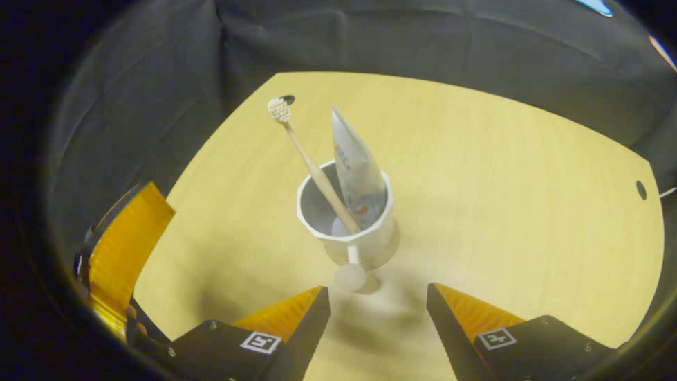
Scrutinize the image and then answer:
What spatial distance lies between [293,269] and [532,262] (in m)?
0.292

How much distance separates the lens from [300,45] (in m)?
0.459

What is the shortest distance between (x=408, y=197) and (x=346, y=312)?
172mm

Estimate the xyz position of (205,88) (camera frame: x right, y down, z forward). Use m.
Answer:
(-0.502, -0.401, 0.617)

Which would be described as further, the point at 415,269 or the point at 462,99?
the point at 462,99

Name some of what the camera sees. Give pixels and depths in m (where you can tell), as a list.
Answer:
- desktop (523,210): 0.214 m
- toothbrush (312,163)
- cup (379,230)

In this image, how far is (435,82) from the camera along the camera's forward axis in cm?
38.6

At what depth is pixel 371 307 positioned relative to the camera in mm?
206

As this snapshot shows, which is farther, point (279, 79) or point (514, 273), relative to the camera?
point (279, 79)

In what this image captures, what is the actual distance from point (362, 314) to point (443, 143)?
28.3 centimetres

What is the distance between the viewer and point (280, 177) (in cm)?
32.8

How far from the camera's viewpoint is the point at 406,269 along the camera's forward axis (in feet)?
0.722

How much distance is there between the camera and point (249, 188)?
33.1 cm

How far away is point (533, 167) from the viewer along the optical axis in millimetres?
238

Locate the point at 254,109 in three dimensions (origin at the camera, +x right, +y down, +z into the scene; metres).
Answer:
(-0.202, -0.209, 0.462)

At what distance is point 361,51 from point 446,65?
0.643 ft

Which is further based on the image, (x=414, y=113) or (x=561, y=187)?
(x=414, y=113)

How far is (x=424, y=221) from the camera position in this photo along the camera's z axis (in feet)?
0.799
